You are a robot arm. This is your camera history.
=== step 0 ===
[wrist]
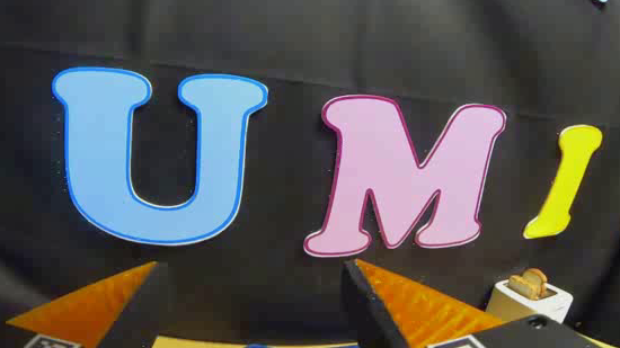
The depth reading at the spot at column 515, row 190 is 64 cm.
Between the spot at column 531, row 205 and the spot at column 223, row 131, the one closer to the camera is the spot at column 223, row 131.
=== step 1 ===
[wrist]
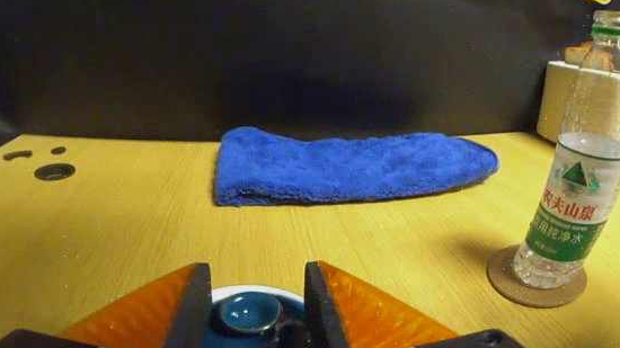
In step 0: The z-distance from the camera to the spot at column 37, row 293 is 58 cm.
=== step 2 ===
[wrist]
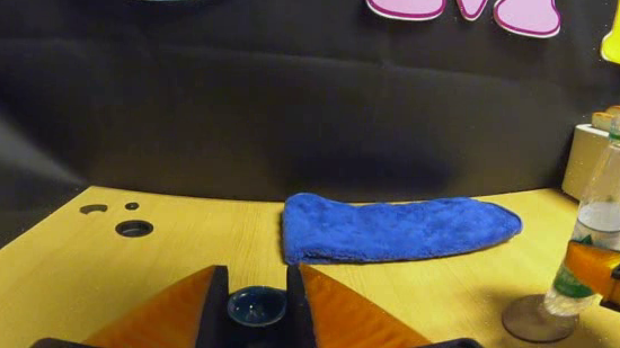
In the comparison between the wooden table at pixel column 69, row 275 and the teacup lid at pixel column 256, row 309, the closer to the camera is the teacup lid.
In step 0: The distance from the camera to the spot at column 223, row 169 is 53 cm.
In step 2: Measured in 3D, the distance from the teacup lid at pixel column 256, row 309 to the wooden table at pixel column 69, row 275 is 32 cm.
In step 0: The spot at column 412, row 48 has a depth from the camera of 54 cm.
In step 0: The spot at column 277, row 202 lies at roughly 57 cm from the camera.
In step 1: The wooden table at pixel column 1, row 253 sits 21 cm from the camera.
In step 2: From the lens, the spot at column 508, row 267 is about 42 cm away.
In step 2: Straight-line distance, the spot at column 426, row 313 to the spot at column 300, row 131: 33 cm.
